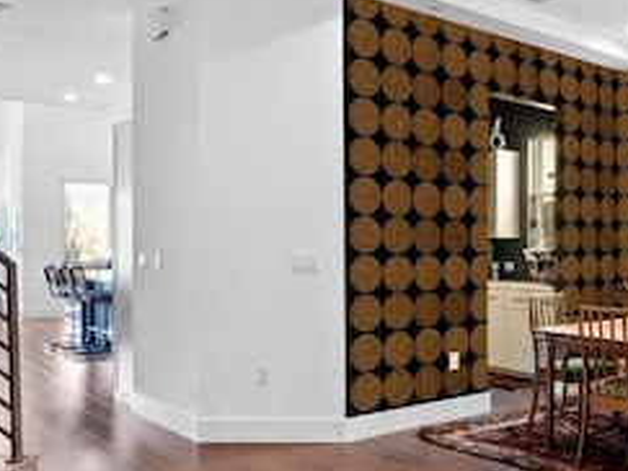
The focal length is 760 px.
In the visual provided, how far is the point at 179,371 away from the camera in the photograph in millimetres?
5209

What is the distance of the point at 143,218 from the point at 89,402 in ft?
5.01

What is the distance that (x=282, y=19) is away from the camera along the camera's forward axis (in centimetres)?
482

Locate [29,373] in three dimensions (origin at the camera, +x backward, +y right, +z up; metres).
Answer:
(-7.67, -2.43, -1.25)

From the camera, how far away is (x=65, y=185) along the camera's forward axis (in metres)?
12.9

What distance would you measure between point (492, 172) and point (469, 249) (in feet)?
5.70

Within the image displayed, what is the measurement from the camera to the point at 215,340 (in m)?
4.92

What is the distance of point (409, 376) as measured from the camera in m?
4.97

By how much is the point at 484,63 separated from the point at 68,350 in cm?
582

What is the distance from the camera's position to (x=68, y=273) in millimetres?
9410

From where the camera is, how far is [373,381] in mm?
4825

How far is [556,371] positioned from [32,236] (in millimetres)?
9978

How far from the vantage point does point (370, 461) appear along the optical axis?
13.8 feet

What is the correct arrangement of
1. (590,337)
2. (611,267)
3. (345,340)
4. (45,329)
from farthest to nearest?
(45,329) > (611,267) > (345,340) > (590,337)

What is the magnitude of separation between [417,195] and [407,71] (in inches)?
32.3

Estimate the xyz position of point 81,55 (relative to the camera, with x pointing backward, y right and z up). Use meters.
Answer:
(-7.37, -1.92, 1.57)

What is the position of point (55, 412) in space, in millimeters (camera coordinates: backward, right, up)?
(-5918, -1715, -1247)

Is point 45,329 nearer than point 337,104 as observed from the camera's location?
No

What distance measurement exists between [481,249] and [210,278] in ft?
6.03

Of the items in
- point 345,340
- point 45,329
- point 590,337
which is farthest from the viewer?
point 45,329

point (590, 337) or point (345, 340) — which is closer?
point (590, 337)

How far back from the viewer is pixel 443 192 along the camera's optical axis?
5.15 m
